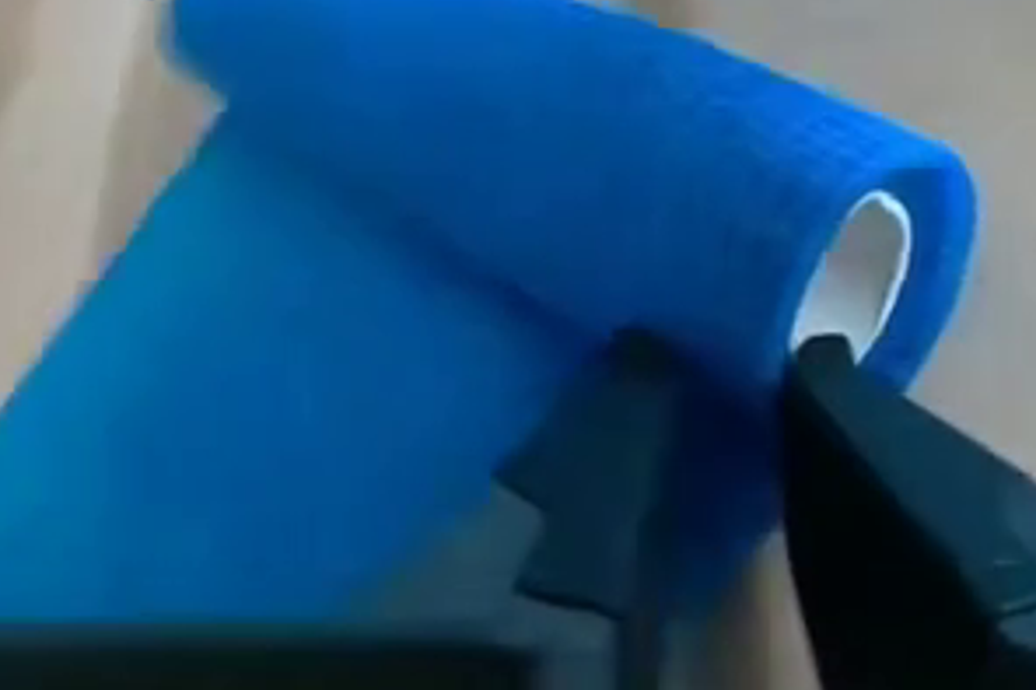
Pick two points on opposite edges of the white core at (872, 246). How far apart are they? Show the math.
Real size ≈ 1.4 cm
Edge pixels: (833, 335), (894, 198)
Apparent size = √((894 − 833)² + (335 − 198)²) = 150 px
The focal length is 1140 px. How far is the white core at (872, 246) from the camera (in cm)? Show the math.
Depth = focal length × real size / apparent size = 1140 × 1.4 / 150 = 10.6 cm
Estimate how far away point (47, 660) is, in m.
0.035
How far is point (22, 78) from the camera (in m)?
0.209
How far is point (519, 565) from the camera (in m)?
0.063
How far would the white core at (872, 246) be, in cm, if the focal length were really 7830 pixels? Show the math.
Depth = focal length × real size / apparent size = 7830 × 1.4 / 150 = 73.1 cm
